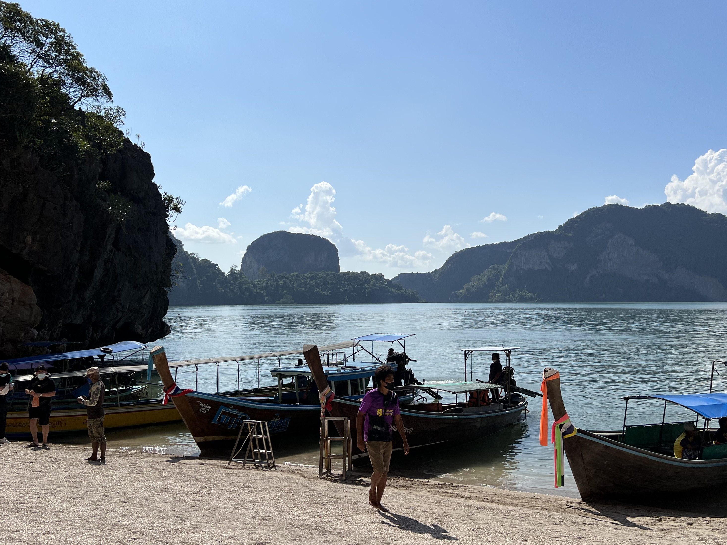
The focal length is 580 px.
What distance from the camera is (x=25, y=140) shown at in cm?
2787

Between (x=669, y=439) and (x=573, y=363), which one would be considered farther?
(x=573, y=363)

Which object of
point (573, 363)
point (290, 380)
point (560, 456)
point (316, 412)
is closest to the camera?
point (560, 456)

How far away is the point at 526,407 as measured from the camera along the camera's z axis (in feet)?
69.6

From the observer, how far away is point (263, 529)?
24.2 feet

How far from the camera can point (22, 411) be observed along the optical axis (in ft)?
59.2

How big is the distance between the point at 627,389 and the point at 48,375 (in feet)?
86.6

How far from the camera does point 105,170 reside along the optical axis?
123 feet

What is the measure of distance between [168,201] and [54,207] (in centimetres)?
1811

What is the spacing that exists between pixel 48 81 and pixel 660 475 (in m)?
36.3

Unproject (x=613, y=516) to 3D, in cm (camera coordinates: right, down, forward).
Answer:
(459, 447, 1071)

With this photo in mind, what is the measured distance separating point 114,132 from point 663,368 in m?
39.2

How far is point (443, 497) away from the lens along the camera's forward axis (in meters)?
11.0

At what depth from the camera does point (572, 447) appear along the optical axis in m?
11.5

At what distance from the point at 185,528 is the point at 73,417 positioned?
45.4ft

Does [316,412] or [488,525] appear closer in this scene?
[488,525]

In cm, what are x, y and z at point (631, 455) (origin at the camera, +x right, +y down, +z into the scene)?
(536, 366, 1163)

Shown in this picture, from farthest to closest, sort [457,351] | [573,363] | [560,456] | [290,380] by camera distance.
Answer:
[457,351], [573,363], [290,380], [560,456]

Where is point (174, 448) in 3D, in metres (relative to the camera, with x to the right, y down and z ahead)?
(-5.62, 5.23, 17.61)

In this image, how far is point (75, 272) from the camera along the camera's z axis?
32934mm

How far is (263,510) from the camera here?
851 centimetres

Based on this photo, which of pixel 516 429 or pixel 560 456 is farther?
pixel 516 429

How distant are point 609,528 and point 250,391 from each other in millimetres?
14531
